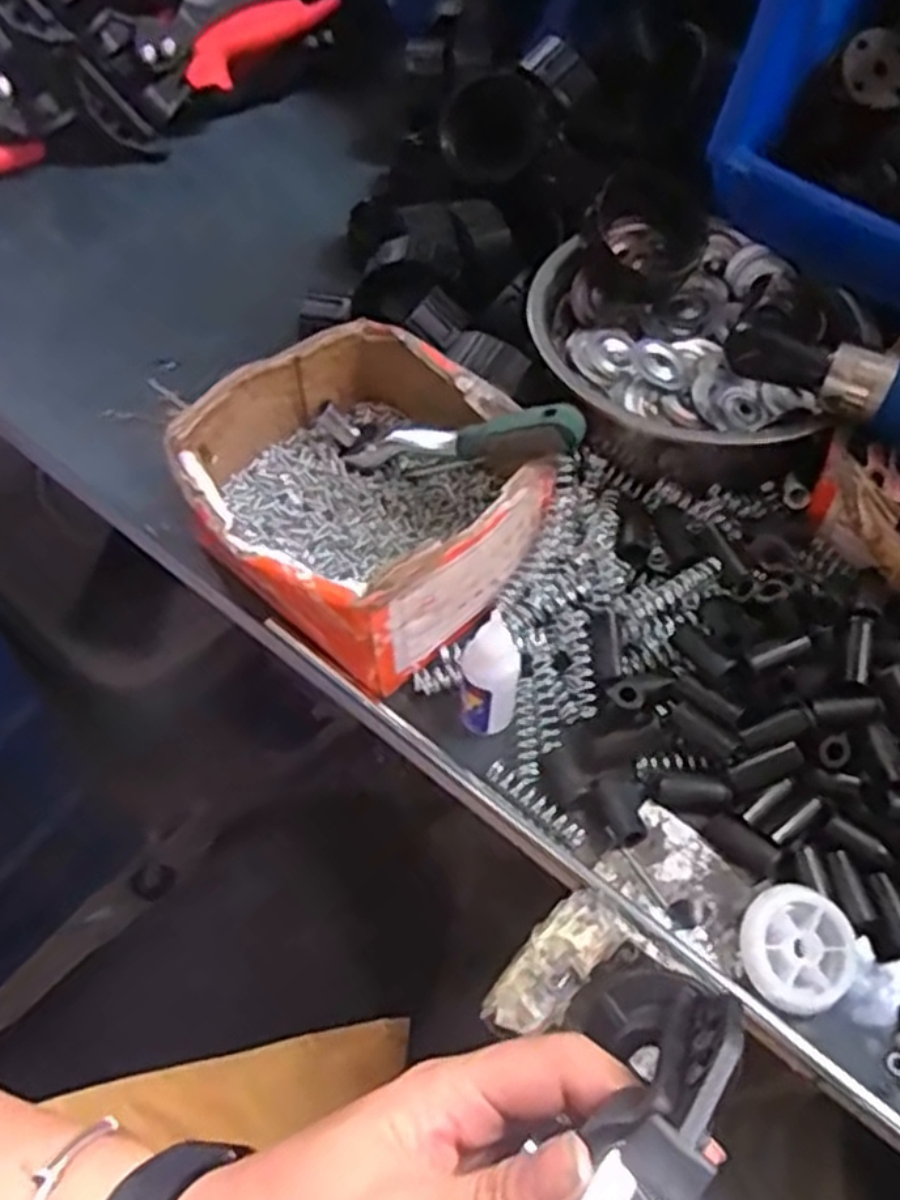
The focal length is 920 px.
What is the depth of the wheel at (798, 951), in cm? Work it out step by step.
Endpoints: (798, 884), (798, 1018)
Physical size ~ 5.5 cm
Apparent size = 1018 - 884 = 134 px
Distance from the camera = focal length * physical size / apparent size = 920 * 5.5 / 134 = 37.8 cm
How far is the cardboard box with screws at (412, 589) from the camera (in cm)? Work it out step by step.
Endpoints: (230, 373), (491, 607)
Physical size ~ 17.5 cm
Apparent size = sqrt((491 - 230)**2 + (607 - 373)**2) = 351 px
Distance from the camera = focal length * physical size / apparent size = 920 * 17.5 / 351 = 45.9 cm
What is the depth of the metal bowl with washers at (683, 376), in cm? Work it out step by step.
Endpoints: (530, 336), (879, 336)
Physical size ~ 19.3 cm
Apparent size = 879 - 530 = 349 px
Distance from the camera = focal length * physical size / apparent size = 920 * 19.3 / 349 = 50.9 cm
